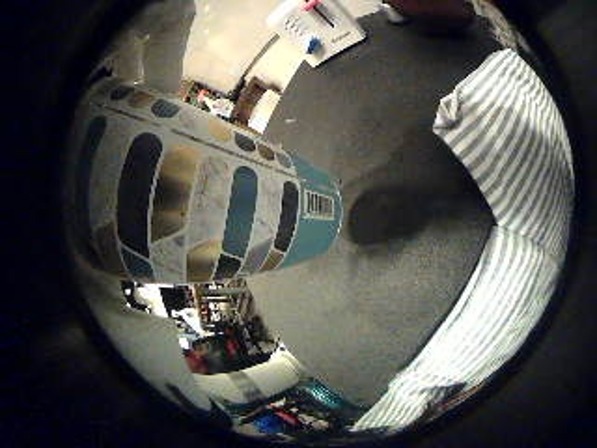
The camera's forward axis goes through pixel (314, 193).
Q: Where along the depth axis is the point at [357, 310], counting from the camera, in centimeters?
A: 11.1
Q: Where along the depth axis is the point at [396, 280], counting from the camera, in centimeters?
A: 9.9
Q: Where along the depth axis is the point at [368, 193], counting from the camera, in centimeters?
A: 14.0
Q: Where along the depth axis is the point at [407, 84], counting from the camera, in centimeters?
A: 13.0
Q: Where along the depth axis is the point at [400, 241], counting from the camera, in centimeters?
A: 10.8
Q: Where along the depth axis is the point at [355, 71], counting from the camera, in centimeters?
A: 19.9
